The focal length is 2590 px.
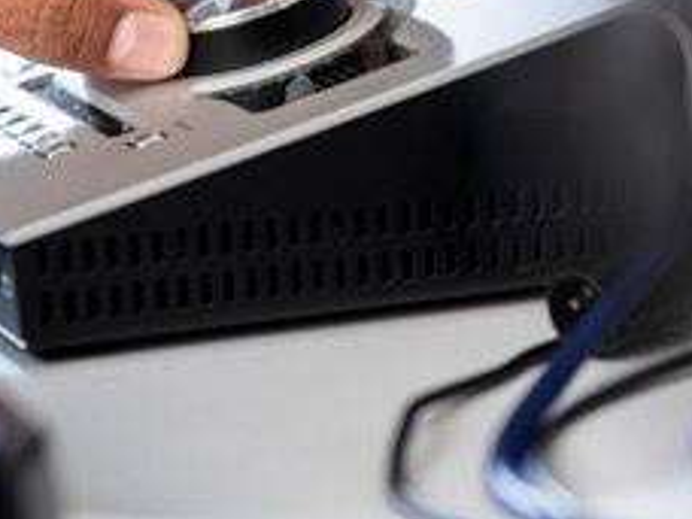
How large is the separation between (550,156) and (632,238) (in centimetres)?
4

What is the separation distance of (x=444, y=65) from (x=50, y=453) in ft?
0.84

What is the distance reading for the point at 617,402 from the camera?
666 millimetres

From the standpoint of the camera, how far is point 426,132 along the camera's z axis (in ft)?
2.39

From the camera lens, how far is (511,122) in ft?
2.41

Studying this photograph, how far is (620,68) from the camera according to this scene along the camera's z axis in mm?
738

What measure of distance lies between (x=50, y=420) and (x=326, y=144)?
11cm

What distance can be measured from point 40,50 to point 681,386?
0.23 meters

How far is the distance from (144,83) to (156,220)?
73 millimetres

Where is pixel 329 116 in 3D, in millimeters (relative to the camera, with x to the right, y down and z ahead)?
(-5, -40, 725)

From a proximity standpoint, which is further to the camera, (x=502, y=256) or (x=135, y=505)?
(x=502, y=256)

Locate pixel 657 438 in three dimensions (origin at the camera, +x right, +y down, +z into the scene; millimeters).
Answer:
(77, 44, 641)

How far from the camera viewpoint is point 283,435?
656mm

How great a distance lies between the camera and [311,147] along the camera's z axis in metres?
0.72

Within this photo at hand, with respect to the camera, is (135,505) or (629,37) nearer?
(135,505)

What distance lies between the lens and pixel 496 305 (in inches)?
29.6

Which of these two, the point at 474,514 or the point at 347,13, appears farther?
the point at 347,13

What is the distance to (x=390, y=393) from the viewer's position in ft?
2.24

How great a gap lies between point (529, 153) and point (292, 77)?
74 millimetres

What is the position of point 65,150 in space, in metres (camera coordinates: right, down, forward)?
(-0.08, -0.03, 0.75)

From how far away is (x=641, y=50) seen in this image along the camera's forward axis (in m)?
0.74
